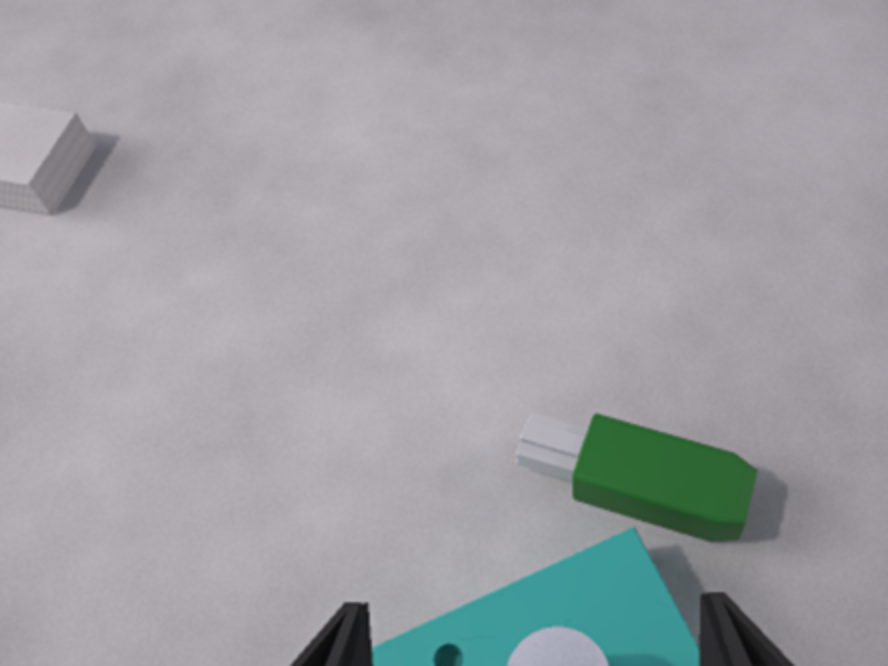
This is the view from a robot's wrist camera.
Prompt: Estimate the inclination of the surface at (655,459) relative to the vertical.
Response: 90 deg

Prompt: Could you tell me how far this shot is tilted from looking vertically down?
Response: 33 deg

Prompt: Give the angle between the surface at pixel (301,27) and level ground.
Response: 0 deg

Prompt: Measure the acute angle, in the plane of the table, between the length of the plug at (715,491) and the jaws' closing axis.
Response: 20 deg

